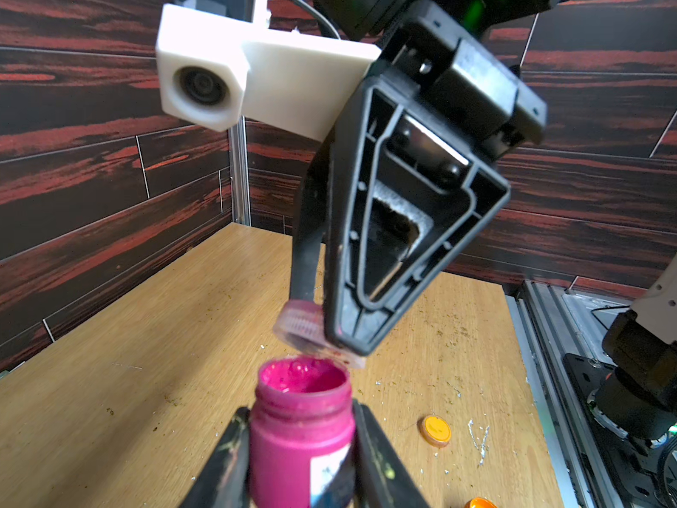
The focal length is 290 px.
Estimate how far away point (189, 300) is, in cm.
53.8
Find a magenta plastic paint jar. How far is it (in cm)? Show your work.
Position in the image: (302, 420)
Edges: (250, 431), (354, 432)
Apparent size = √((354 − 250)² + (432 − 431)²) = 104 px
Physical size ≈ 2.8 cm
Distance from the camera = focal length × physical size ÷ apparent size = 290 × 2.8 ÷ 104 = 7.8 cm
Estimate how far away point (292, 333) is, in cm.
9.5
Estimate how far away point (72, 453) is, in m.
0.319
